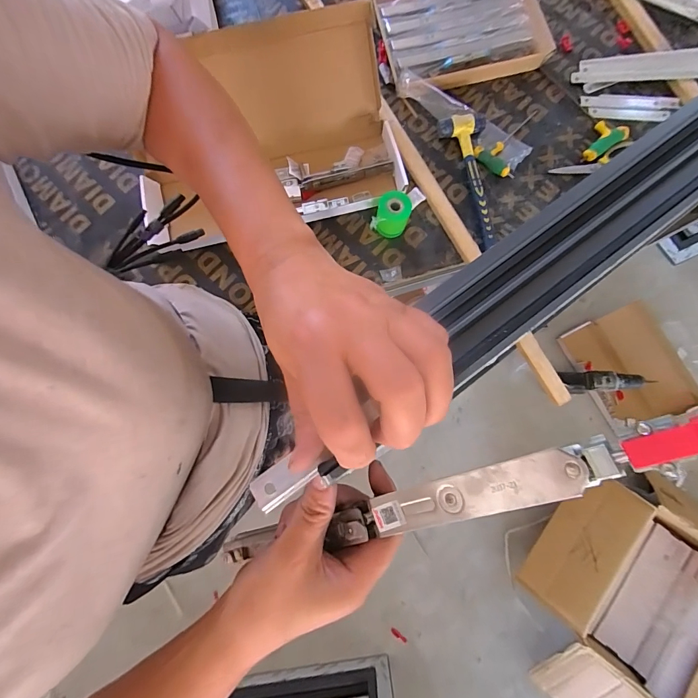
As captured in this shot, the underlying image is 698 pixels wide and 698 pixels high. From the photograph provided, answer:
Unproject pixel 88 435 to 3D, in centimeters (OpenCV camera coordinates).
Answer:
(-12.9, 4.2, 19.0)

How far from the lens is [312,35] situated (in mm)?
528

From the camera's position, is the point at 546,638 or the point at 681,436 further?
the point at 546,638

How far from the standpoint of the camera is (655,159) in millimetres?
255

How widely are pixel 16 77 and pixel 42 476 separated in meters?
0.189

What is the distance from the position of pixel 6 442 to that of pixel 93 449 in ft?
0.118

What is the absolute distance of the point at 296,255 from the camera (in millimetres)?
224

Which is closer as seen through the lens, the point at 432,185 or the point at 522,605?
the point at 432,185

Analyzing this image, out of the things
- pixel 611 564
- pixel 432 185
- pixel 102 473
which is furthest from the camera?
pixel 611 564

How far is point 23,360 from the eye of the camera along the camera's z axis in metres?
0.161

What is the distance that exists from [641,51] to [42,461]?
3.289 feet

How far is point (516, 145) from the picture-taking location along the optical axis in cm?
61.3

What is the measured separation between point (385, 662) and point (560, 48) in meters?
1.717

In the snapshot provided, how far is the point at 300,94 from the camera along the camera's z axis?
0.569 m

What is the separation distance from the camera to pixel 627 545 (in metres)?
1.140

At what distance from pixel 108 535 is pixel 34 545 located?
39mm

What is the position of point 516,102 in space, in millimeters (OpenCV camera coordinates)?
(297, -440, 626)

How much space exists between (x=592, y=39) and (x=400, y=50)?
0.364m

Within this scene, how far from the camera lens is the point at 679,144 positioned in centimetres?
25.5

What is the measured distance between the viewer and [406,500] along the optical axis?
23.2cm

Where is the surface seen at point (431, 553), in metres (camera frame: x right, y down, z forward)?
(0.302, 0.737, 1.430)

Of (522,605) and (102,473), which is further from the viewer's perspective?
(522,605)

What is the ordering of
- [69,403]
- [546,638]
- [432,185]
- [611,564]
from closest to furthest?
[69,403]
[432,185]
[611,564]
[546,638]
